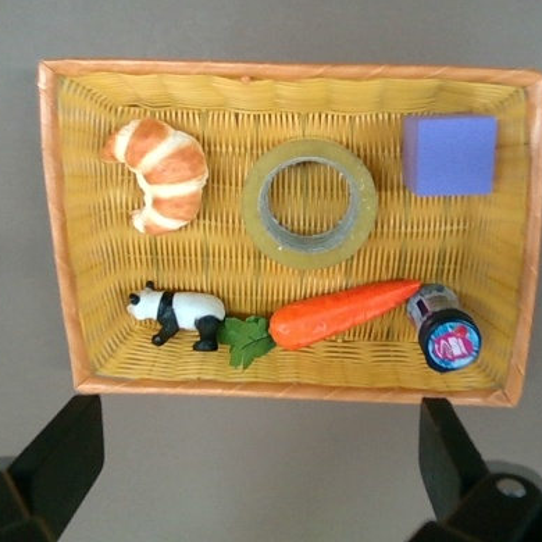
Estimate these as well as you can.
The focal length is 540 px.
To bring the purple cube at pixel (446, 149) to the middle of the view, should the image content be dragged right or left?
left
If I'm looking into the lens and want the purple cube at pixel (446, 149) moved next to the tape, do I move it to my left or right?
right
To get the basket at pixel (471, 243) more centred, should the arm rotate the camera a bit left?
no
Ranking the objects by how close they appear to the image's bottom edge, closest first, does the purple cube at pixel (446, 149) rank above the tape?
no
